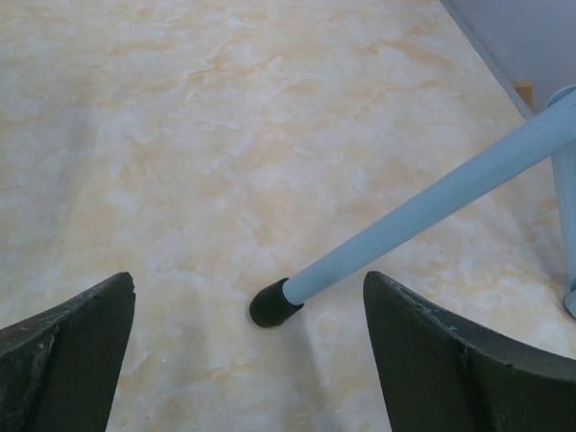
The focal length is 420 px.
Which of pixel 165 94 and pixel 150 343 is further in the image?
pixel 165 94

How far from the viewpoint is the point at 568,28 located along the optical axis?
36.2 cm

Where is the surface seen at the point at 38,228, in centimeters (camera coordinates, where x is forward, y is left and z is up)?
(23.6, 14.8, -0.8)

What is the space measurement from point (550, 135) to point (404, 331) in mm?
77

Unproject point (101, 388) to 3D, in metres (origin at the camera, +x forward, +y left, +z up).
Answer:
(0.111, 0.052, -0.048)

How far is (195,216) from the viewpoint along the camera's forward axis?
0.824 feet

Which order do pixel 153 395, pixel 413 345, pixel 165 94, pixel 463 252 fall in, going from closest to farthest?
1. pixel 413 345
2. pixel 153 395
3. pixel 463 252
4. pixel 165 94

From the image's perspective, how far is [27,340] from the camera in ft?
0.266

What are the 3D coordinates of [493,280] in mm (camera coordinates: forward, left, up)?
(244, -117, -37)

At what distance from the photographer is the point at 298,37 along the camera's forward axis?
363 mm

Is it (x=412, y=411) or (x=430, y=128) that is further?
(x=430, y=128)

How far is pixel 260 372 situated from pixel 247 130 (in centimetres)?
16.7

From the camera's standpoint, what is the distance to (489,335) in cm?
9.5

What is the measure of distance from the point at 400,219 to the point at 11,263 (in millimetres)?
210

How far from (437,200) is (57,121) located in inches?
10.31

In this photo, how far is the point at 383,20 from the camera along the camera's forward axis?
38.7cm

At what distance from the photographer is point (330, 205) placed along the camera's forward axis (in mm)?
264

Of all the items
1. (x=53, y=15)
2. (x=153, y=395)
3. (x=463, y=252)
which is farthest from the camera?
(x=53, y=15)

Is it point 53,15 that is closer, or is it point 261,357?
point 261,357

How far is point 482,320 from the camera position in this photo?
0.229m

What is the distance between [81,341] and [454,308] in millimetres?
196

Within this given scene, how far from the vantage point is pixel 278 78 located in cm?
33.0

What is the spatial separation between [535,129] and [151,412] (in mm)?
192
